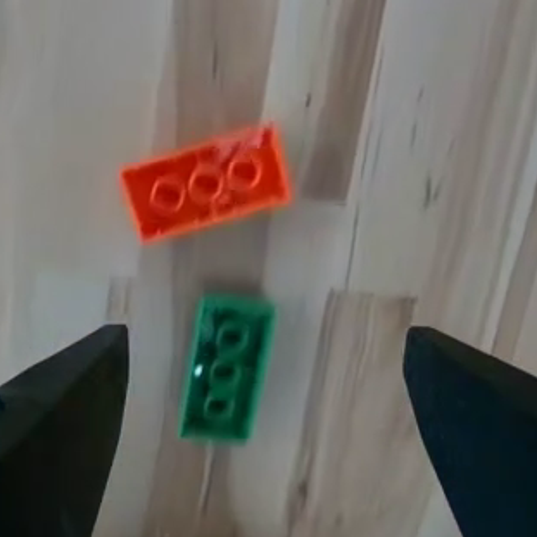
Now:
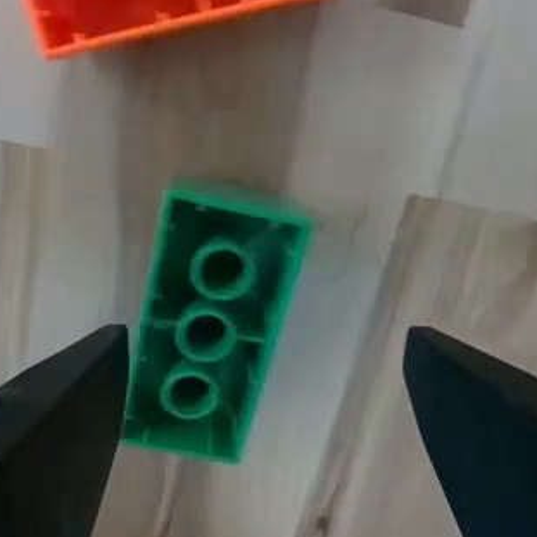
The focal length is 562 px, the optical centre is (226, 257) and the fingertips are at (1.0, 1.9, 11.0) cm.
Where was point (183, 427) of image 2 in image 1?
[215, 428]
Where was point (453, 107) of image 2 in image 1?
[346, 244]
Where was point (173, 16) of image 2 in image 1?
[200, 222]
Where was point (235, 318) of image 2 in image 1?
[240, 363]
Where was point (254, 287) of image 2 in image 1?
[248, 346]
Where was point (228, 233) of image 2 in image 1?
[232, 319]
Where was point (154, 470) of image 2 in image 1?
[198, 454]
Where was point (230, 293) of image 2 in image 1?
[235, 350]
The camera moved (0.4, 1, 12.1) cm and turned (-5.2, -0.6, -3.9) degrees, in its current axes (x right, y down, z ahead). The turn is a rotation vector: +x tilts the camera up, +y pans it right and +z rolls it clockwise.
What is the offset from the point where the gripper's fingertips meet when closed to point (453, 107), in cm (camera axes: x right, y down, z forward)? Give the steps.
Same point in image 1: (346, 244)
Lens distortion: small
With the camera's turn undone = (346, 244) rotated by (5.2, 0.6, 3.9) degrees = (355, 201)
Parallax in x = 355 - 453 = -98 px
Pixels from centre = 355 - 226 = 129 px
Depth = (focal length * move right - pixels from centre * move ahead) / parallax = (562 * 0.4 - 129 * 12.1) / (-98) = (224.8 - 1560.9) / (-98) = -1336.1 / (-98) = 13.6 cm
Right of the camera = (x - centre x) * depth / focal length = (453 - 226) * 13.6 / 562 = 5.5 cm
Down from the camera = (y - centre y) * depth / focal length = (107 - 257) * 13.6 / 562 = -3.6 cm
From the fingertips = (right, down, depth) - fingertips = (5.5, -3.6, 13.6) - (1.0, 1.9, 11.0) = (4.5, -5.5, 2.6) cm
Between the fingers? no
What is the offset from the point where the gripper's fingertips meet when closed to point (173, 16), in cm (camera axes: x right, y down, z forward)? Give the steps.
Same point in image 1: (200, 222)
Lens distortion: small
With the camera's turn undone = (200, 222) rotated by (5.2, 0.6, 3.9) degrees = (210, 169)
Parallax in y = 169 - 16 = 153 px
Pixels from centre = 169 - 257 = -88 px
Depth = (focal length * move down - pixels from centre * move ahead) / parallax = (562 * 1 - (-88) * 12.1) / 153 = (562 - (-1064.8)) / 153 = 1626.8 / 153 = 10.6 cm
Right of the camera = (x - centre x) * depth / focal length = (173 - 226) * 10.6 / 562 = -1.0 cm
Down from the camera = (y - centre y) * depth / focal length = (16 - 257) * 10.6 / 562 = -4.5 cm
From the fingertips = (right, down, depth) - fingertips = (-1.0, -4.5, 10.6) - (1.0, 1.9, 11.0) = (-2.0, -6.4, -0.4) cm
Between the fingers? no
